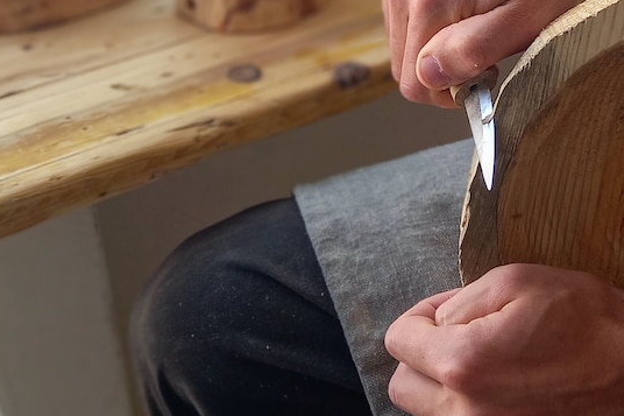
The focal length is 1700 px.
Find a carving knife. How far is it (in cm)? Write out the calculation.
Position in the image: (481, 118)
Endpoints: (475, 77), (490, 189)
Span in pixels = sqrt((490 - 475)**2 + (189 - 77)**2) = 113 px
True span ~ 5.0 cm
Distance from the camera = focal length * true span / span in pixels = 1700 * 5.0 / 113 = 75.2 cm
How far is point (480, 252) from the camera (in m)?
0.76
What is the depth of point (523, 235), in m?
0.76
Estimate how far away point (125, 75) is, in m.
1.02
